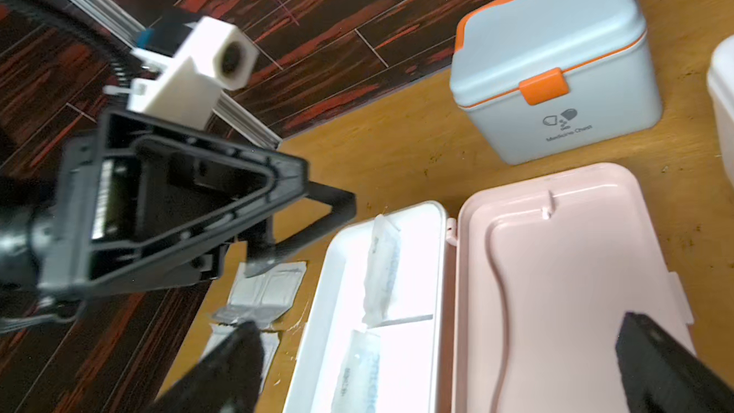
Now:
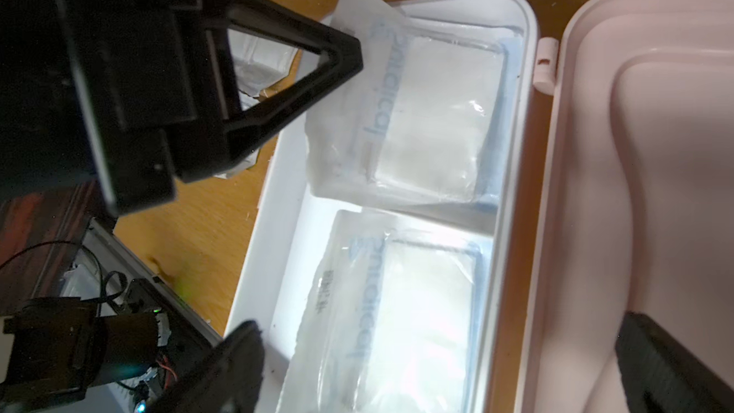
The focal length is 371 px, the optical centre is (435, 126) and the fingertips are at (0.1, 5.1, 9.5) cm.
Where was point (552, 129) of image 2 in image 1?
[458, 262]
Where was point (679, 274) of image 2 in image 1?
[526, 324]
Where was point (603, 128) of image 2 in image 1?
[484, 260]
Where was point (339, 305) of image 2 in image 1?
[354, 394]
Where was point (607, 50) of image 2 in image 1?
[480, 221]
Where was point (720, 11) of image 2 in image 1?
[519, 196]
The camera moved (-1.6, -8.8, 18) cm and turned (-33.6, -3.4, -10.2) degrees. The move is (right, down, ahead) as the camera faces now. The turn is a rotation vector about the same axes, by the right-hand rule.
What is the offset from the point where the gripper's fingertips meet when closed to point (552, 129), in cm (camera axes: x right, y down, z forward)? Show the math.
In image 1: (458, 262)
Lens distortion: small, but non-square pixels can throw off triangulation
Depth by eye ~ 15.9 cm
Right of the camera = (x - centre x) * depth / focal length = (552 - 435) * 15.9 / 371 = 5.0 cm
Down from the camera = (y - centre y) * depth / focal length = (129 - 126) * 15.9 / 371 = 0.1 cm
From the fingertips = (right, down, depth) - fingertips = (5.0, 0.1, 15.9) - (0.1, 5.1, 9.5) = (4.9, -5.0, 6.4) cm
Would the fingertips close on that exact spot? no
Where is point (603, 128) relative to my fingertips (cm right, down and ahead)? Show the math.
In image 1: (484, 260)
Lens distortion: small
With the camera's turn undone = (484, 260) rotated by (33.6, 3.4, 10.2) degrees = (500, 45)
Disparity in x = 500 - 603 = -103 px
Pixels from centre = 500 - 435 = 65 px
Depth = (focal length * move right - pixels from centre * move ahead) / disparity = (371 * (-1.6) - 65 * 18) / (-103) = (-593.6 - 1170) / (-103) = -1763.6 / (-103) = 17.1 cm
Right of the camera = (x - centre x) * depth / focal length = (603 - 435) * 17.1 / 371 = 7.7 cm
Down from the camera = (y - centre y) * depth / focal length = (128 - 126) * 17.1 / 371 = 0.1 cm
From the fingertips = (right, down, depth) - fingertips = (7.7, 0.1, 17.1) - (0.1, 5.1, 9.5) = (7.6, -5.0, 7.6) cm
Would the fingertips close on that exact spot? no
